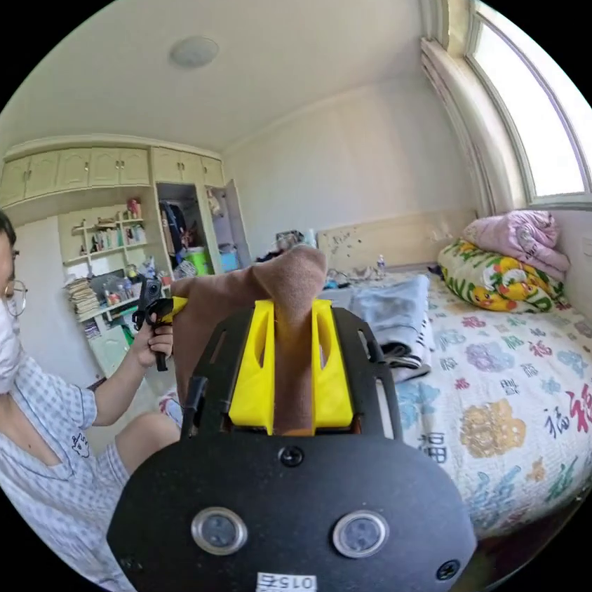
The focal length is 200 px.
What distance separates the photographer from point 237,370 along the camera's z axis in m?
0.073

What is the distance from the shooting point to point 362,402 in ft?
0.201

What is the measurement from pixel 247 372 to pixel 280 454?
36 millimetres

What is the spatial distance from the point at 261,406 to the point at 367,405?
38 mm

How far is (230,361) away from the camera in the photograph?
0.076 meters

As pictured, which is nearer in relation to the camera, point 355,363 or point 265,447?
point 265,447

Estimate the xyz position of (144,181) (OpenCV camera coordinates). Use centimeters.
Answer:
(-192.5, -149.2, 183.1)

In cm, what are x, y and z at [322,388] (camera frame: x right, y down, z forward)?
(1.0, 3.4, 6.7)

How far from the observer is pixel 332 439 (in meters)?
0.046

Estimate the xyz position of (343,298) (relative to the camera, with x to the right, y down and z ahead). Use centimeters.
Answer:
(37.3, 1.7, 152.2)

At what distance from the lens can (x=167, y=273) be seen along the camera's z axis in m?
2.224

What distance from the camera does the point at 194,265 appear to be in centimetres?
251.4

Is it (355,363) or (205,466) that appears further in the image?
(355,363)

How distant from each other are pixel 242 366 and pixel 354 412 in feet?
0.153

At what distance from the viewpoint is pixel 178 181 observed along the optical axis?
2180 millimetres

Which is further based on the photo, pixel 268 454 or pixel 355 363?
pixel 355 363

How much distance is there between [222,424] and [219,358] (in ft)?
0.097

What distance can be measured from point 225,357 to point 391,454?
0.071m

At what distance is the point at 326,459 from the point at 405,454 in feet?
0.078

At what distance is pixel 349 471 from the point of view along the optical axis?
3.8 cm

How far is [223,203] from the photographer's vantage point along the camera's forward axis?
2996 mm
